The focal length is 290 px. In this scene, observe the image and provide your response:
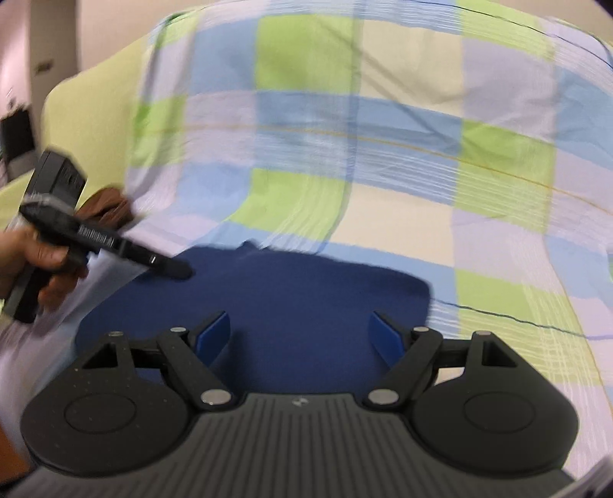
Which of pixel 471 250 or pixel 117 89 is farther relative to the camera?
pixel 117 89

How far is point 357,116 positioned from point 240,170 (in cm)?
22.2

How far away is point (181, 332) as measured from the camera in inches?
3.54

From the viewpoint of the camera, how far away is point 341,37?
13.54 inches

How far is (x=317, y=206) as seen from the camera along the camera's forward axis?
0.441m

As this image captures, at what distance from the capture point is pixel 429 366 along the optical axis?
0.072 meters

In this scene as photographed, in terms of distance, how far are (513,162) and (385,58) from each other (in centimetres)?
24.0

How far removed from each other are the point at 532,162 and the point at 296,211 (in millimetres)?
377

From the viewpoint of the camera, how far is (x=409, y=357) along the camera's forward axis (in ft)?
0.243

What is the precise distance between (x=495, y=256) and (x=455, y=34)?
330 millimetres

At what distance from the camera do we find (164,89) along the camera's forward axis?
1.574 ft

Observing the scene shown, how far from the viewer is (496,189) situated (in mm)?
339

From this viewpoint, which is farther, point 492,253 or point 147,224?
point 147,224

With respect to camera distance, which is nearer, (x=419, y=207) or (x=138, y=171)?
(x=419, y=207)

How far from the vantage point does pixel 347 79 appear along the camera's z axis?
367mm

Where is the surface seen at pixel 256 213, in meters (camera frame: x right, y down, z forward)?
(-0.074, -0.060, 0.445)

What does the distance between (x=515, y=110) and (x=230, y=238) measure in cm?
45.5

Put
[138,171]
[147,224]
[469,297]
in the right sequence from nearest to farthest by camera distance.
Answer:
[469,297]
[147,224]
[138,171]

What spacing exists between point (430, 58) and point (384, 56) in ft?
0.223

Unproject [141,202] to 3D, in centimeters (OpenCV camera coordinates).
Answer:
(-34.8, -10.4, 53.5)

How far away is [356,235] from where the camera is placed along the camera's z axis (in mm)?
384

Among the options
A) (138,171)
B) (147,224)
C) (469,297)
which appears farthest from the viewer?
(138,171)

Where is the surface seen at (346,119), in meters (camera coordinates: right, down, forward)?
(0.065, -0.198, 0.393)
